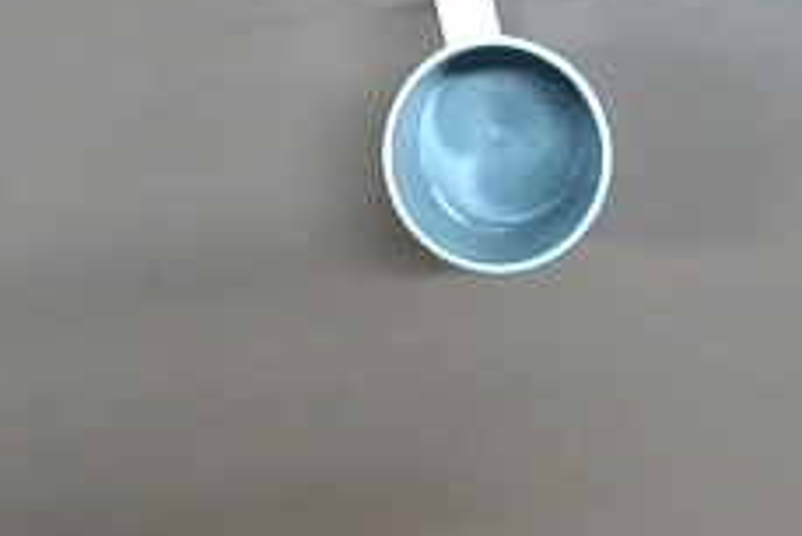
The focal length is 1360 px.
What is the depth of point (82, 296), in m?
0.599
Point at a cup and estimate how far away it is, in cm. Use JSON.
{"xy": [499, 131], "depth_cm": 56.9}
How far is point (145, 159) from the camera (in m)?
0.582
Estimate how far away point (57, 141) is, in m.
0.580
